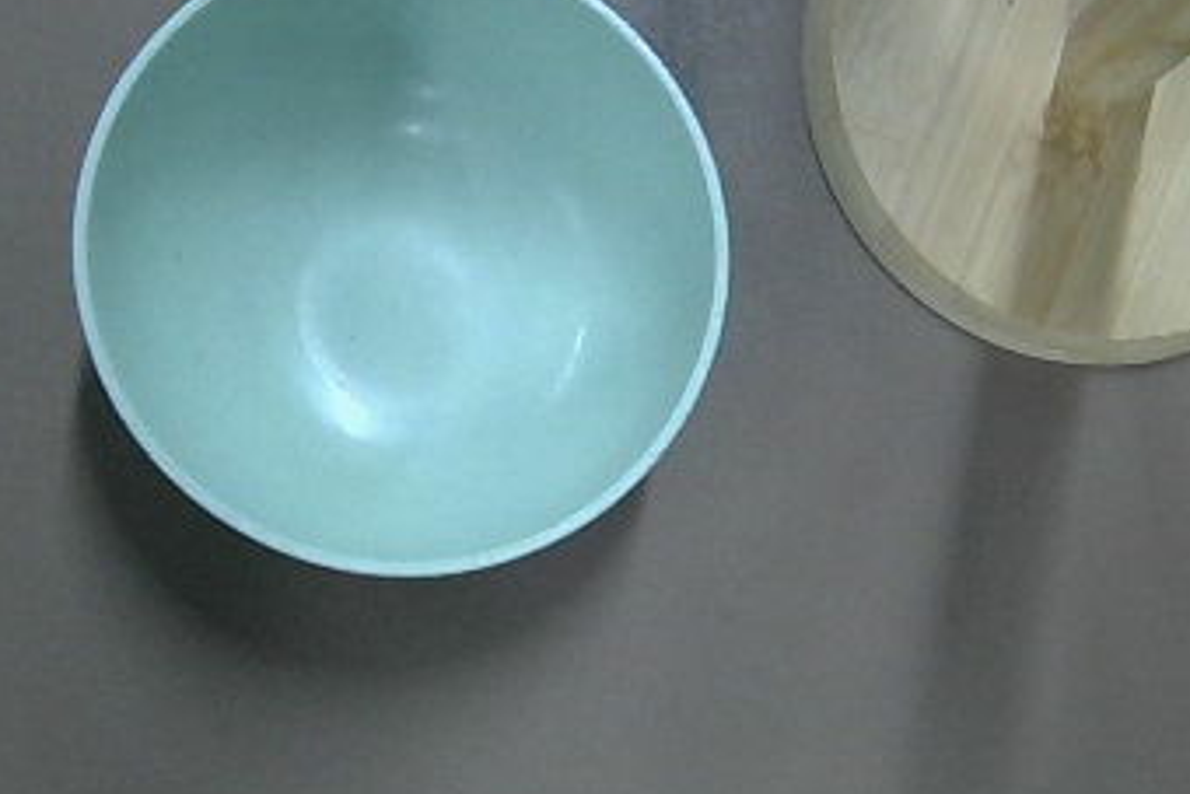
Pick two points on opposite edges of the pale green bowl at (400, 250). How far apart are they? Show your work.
Real size: about 13.4 cm
Opposite edges: (71, 255), (729, 255)
Size in pixels = 729 - 71 = 658 px
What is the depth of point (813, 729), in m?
0.394
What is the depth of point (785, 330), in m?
0.396
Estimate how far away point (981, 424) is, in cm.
40.0
